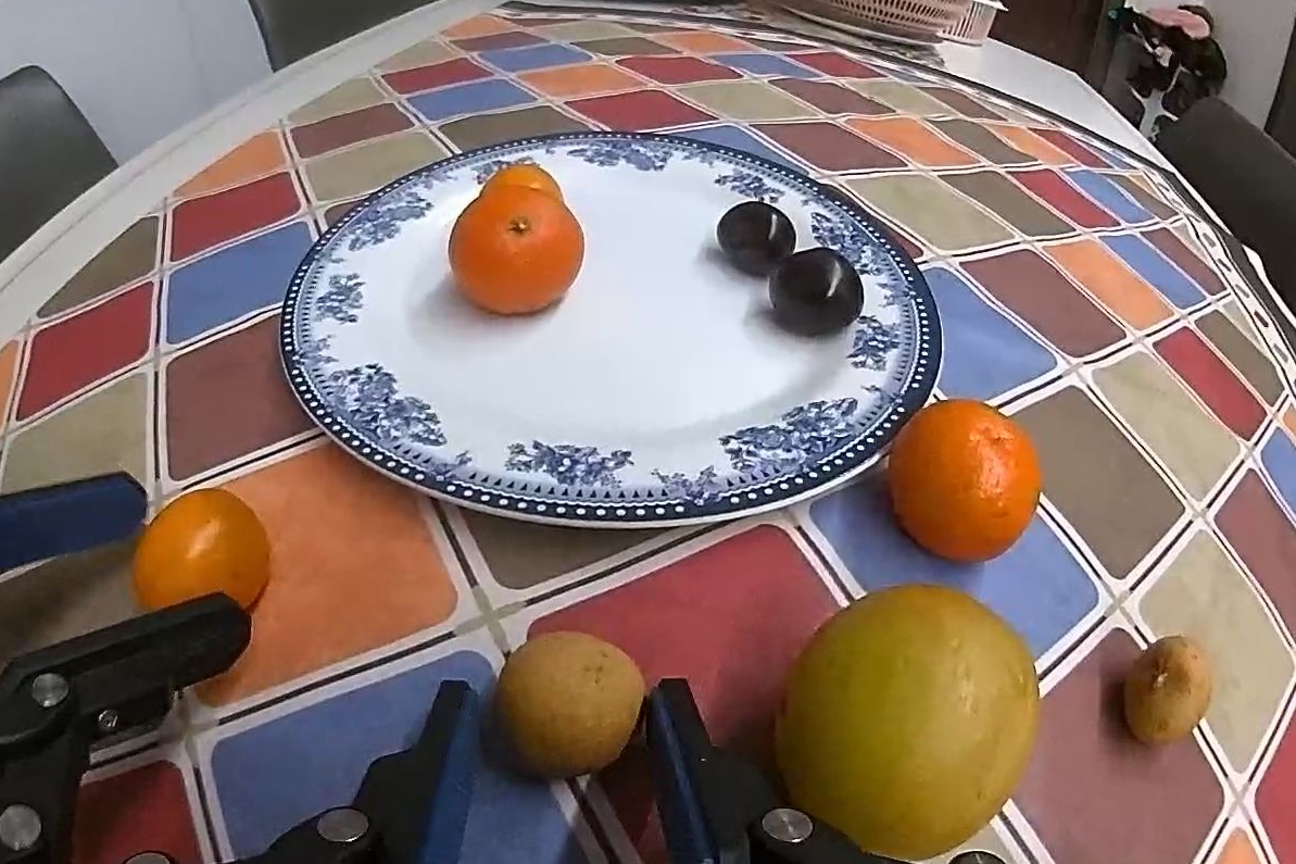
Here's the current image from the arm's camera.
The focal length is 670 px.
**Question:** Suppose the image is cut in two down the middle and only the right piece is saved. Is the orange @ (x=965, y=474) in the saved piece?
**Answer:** yes

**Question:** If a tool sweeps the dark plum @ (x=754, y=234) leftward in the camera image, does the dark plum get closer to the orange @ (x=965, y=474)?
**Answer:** no

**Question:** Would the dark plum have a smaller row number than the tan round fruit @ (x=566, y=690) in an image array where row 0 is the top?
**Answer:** yes

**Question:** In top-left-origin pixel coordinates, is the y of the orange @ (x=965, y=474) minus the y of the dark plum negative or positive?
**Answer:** positive

